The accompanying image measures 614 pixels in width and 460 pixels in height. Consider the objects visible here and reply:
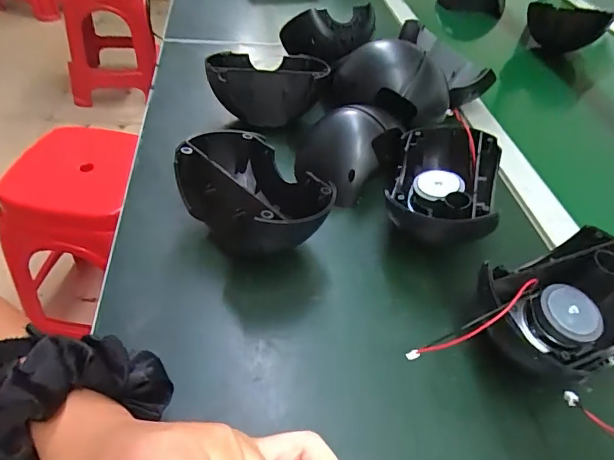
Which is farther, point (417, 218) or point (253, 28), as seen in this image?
point (253, 28)

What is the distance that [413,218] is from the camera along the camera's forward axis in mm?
358

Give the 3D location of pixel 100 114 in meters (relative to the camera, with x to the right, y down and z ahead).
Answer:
(-0.752, -0.422, 1.648)

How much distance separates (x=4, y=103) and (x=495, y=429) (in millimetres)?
1842

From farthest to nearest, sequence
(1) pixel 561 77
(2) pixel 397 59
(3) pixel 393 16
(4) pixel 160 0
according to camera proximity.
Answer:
(4) pixel 160 0
(3) pixel 393 16
(1) pixel 561 77
(2) pixel 397 59

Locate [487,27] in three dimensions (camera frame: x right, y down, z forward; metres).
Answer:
(0.365, -0.409, 0.914)

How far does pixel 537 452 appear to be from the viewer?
0.296 m

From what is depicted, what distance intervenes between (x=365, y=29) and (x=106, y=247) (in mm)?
565

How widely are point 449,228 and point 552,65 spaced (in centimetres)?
63.5

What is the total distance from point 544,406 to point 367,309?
0.140m

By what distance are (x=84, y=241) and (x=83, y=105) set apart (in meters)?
1.060

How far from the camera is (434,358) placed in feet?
1.095

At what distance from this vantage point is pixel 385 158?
0.430 meters

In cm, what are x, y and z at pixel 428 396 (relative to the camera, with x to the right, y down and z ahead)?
(8.5, 11.7, 31.6)

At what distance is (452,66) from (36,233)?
738 millimetres

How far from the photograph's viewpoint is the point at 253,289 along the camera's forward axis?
0.373 meters

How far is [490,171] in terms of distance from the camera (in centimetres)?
42.8

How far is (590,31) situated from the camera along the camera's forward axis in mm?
764

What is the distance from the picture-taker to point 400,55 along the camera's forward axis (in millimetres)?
479

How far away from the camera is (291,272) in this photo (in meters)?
0.377

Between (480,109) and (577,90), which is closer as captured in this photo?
(480,109)

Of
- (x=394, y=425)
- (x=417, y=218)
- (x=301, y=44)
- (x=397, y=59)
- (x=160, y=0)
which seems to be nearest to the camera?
(x=394, y=425)

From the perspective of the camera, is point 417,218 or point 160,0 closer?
point 417,218
